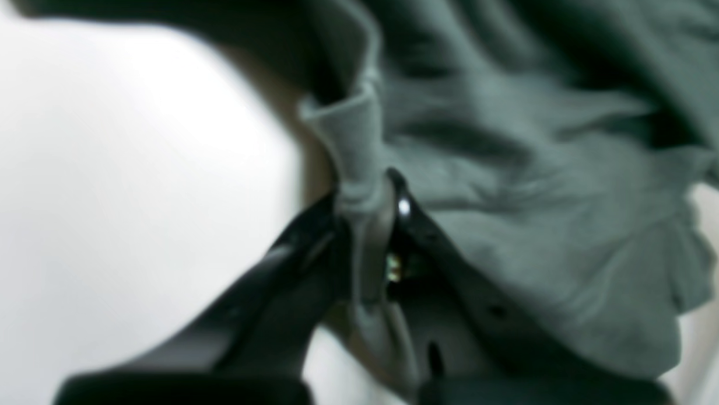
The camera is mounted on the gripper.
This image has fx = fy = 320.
Where along the depth axis is point (155, 111), counting from the camera? -> Approximately 0.102 m.
If you stretched a string from point (13, 18) straight to point (88, 324), how long would it be? -> That's roughly 0.090 m.
Find out if point (28, 256) is farther than 0.04 m from the camera
(Y/N) -> Y
Please report the distance between the lens and point (4, 85). -> Depth: 0.088 m.
What distance separates point (88, 324) from the camera? -> 0.093 m.
